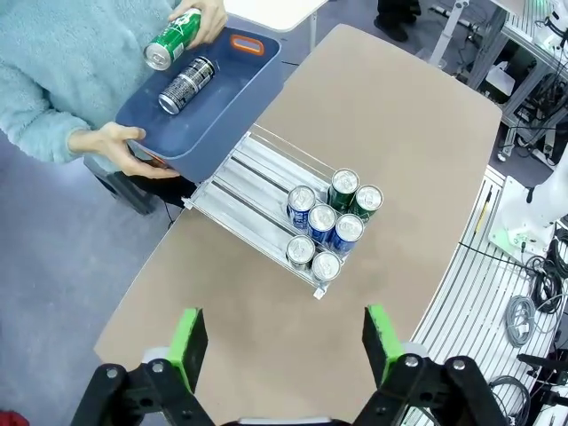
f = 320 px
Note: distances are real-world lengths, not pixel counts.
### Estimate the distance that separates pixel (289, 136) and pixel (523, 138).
My estimate is 187.7cm.

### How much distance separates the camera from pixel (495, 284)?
Close to 78.3cm.

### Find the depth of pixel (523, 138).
That's 170.1cm.

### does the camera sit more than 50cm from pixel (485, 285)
yes

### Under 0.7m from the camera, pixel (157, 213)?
no

